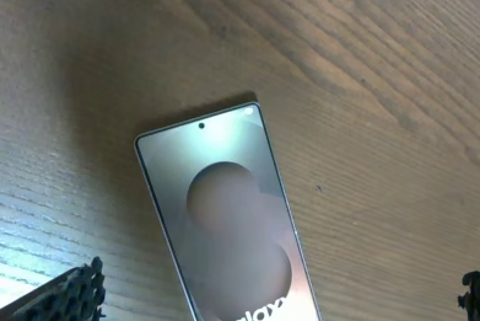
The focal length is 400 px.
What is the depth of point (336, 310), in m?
0.291
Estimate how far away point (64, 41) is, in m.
0.207
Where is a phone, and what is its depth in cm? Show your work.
Location: (206, 156)
Edges: (173, 259), (292, 223)
Size in the image = sqrt((292 - 173)**2 + (259 - 223)**2) = 124 px
Actual size ~ 7.7 cm
Distance from the camera = focal length * actual size / size in the image = 400 * 7.7 / 124 = 24.8 cm
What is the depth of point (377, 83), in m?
0.305
